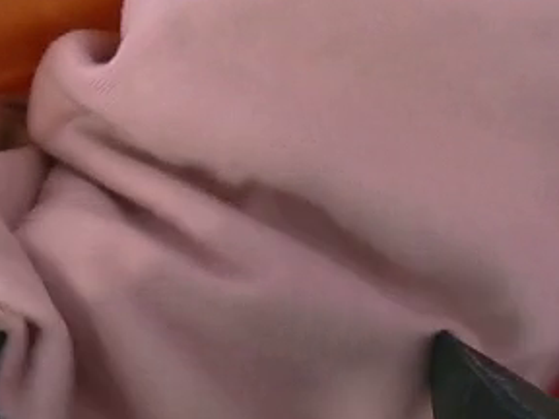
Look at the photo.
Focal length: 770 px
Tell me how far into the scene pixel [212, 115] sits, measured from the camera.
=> around 6 in
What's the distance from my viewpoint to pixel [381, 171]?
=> around 6 in
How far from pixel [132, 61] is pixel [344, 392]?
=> around 3 in
